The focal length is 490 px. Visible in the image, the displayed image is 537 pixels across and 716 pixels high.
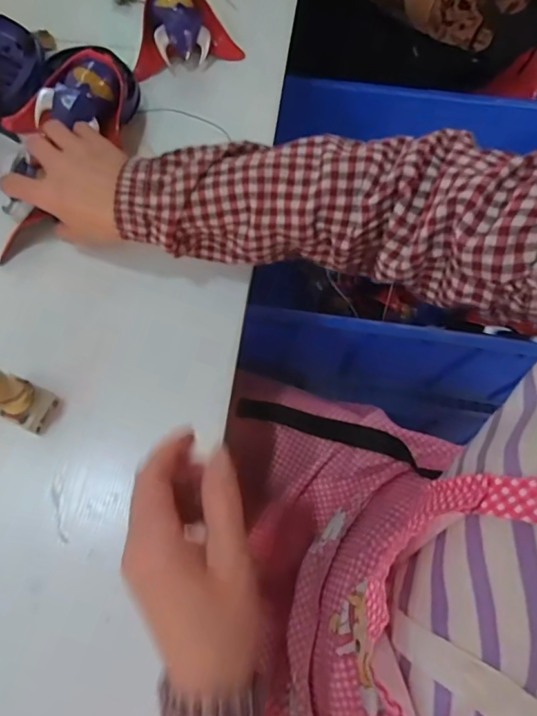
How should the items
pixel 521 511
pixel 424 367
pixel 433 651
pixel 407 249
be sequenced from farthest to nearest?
pixel 424 367 > pixel 407 249 > pixel 433 651 > pixel 521 511

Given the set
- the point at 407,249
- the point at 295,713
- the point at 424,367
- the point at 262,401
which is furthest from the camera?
the point at 424,367

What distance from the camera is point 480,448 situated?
0.983 ft

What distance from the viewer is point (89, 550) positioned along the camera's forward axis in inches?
14.99

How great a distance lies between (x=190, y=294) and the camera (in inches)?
17.50

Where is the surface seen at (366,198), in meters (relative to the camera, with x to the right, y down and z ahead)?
(0.063, -0.110, 0.330)

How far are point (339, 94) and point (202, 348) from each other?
0.498 metres

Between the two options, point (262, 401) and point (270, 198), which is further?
point (262, 401)

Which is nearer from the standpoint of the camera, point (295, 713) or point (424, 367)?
point (295, 713)

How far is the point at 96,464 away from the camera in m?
0.400

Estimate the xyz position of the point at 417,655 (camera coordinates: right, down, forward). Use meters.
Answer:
(0.076, 0.156, 0.290)

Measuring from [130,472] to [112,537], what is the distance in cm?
5.0

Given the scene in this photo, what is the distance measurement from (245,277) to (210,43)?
0.940 feet

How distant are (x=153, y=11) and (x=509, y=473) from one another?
54.1 centimetres

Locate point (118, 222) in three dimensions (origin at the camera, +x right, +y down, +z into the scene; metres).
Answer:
(-0.115, -0.105, 0.352)

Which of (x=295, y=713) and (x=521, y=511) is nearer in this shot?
(x=521, y=511)

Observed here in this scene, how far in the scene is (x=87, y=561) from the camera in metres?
0.379

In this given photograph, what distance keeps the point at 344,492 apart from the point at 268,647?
16.7cm

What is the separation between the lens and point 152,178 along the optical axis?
13.83 inches

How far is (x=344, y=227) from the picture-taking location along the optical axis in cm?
34.9

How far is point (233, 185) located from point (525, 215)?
0.604 feet

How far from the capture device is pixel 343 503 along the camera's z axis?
0.542 meters

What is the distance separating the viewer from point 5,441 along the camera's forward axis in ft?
1.289
